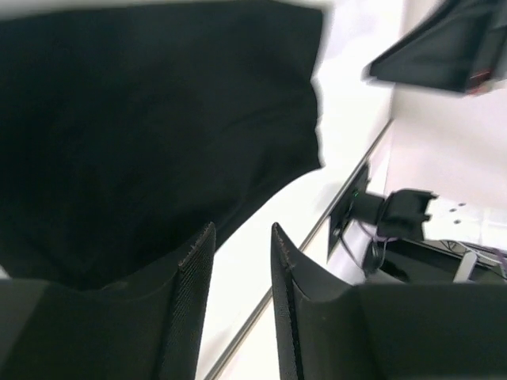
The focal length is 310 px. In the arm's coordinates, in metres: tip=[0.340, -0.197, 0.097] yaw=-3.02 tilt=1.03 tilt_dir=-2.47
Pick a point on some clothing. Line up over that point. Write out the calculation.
Clothing: pixel (142, 119)
Spot straight below the gripper: (141, 189)
Gap right in the picture ≈ 0.008 m
Gap up in the picture ≈ 0.041 m
Picture right, in the arm's axes = (cos(yaw), sin(yaw)) = (cos(-3.02), sin(-3.02)) = (-0.993, -0.121)
Picture up, in the arm's axes = (-sin(yaw), cos(yaw)) = (0.121, -0.993)
Move = gap right · picture right + gap up · picture up = 0.008 · (-0.993, -0.121) + 0.041 · (0.121, -0.993) = (-0.003, -0.042) m
Target = tip + move = (0.340, -0.197) + (-0.003, -0.042) = (0.337, -0.239) m
Length of the move = √((-0.003)² + (-0.042)²) = 0.042 m
Lined up before the move (within 0.02 m)? 0.042 ≥ 0.02, so no
